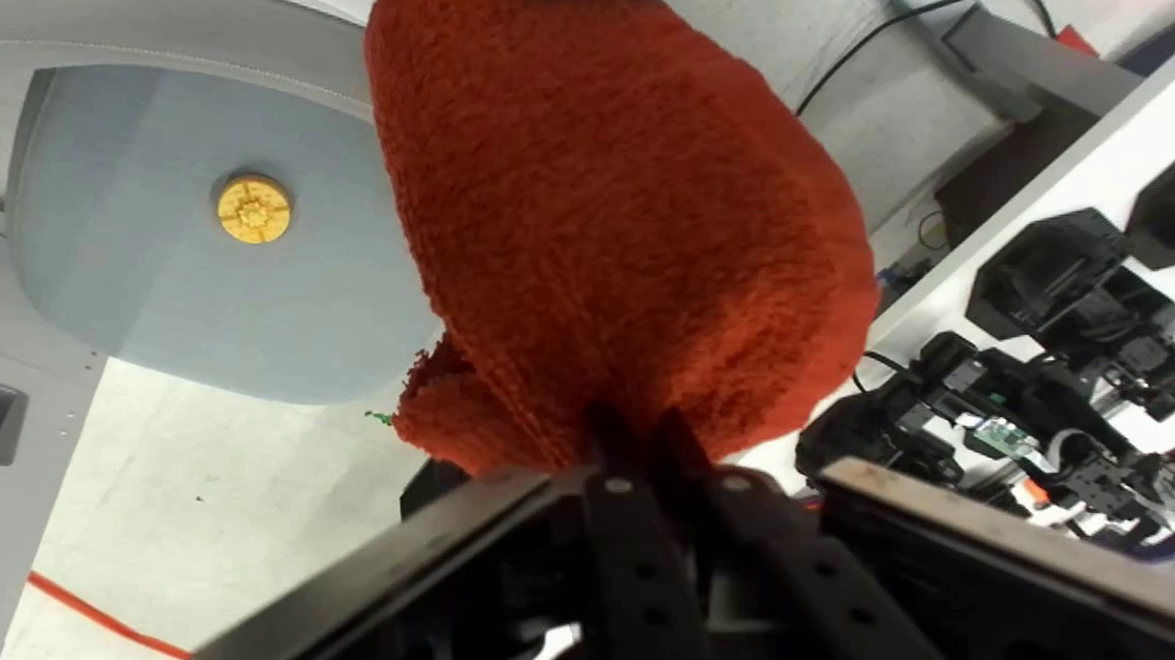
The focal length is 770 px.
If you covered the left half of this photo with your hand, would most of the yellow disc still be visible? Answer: no
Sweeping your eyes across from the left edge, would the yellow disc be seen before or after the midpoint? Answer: before
